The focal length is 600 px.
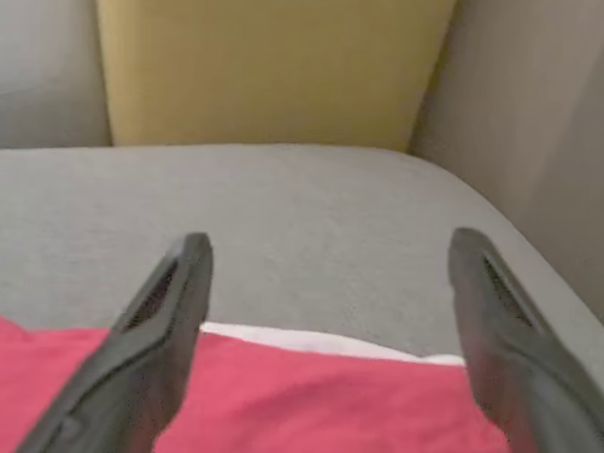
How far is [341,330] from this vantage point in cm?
30.8

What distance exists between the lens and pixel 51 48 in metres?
0.567

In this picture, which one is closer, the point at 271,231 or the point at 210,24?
the point at 271,231

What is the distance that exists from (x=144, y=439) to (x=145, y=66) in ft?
1.511

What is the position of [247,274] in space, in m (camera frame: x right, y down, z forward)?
(-0.029, 0.025, 0.328)

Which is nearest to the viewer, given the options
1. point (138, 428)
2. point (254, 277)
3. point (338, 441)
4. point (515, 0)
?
point (138, 428)

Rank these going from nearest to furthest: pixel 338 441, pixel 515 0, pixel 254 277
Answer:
pixel 338 441 < pixel 254 277 < pixel 515 0

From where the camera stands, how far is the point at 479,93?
519mm

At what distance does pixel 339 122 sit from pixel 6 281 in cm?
35.6

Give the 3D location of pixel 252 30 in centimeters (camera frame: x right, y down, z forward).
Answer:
(-4.1, -16.3, 48.4)

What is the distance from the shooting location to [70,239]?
327 millimetres

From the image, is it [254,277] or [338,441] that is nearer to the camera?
[338,441]

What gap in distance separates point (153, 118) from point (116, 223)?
214 mm

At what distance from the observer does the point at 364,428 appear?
23.0 cm

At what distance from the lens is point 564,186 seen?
1.549ft

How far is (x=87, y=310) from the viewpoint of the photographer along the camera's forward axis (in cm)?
29.3

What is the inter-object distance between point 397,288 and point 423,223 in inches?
2.88

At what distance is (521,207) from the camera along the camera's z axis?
49.5 cm

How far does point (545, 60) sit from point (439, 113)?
0.144m

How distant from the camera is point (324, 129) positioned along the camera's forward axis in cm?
57.8

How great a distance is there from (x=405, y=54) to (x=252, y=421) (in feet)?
1.348

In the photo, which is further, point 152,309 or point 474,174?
point 474,174

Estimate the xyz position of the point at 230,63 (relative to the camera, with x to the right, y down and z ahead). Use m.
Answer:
(-0.061, -0.140, 0.501)
